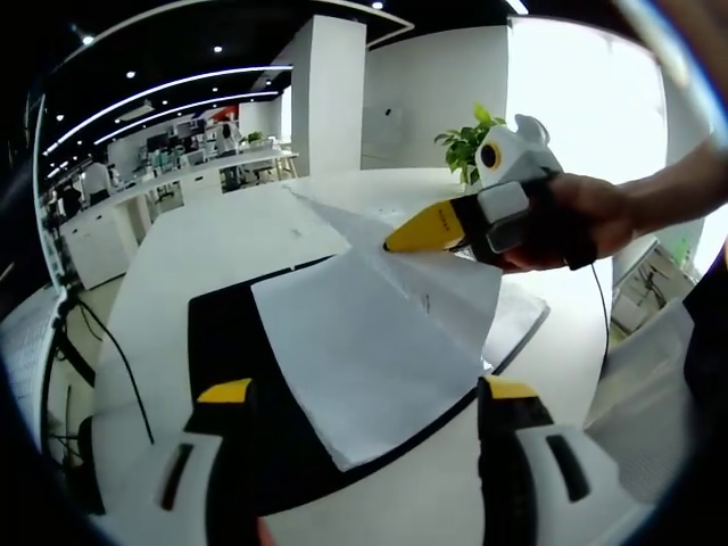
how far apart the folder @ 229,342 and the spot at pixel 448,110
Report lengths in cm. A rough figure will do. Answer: Roughly 301 centimetres.
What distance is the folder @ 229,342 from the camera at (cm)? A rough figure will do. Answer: Roughly 25 centimetres.
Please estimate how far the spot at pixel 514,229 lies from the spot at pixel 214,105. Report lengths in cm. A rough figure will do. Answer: Roughly 740 centimetres.
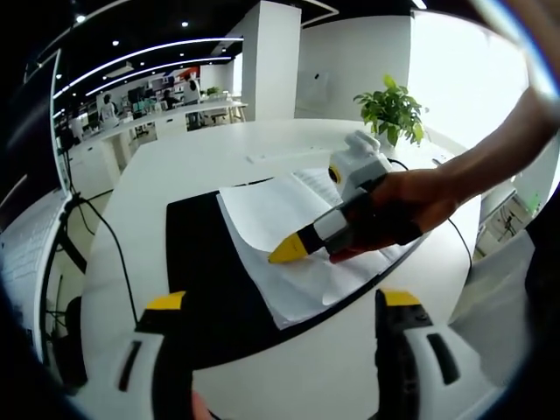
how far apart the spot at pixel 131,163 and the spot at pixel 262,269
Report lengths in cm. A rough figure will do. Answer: Roughly 71 centimetres.
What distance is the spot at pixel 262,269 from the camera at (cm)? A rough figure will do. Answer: Roughly 24 centimetres.
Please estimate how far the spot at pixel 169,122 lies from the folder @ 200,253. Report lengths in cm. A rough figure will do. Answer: Roughly 221 centimetres.
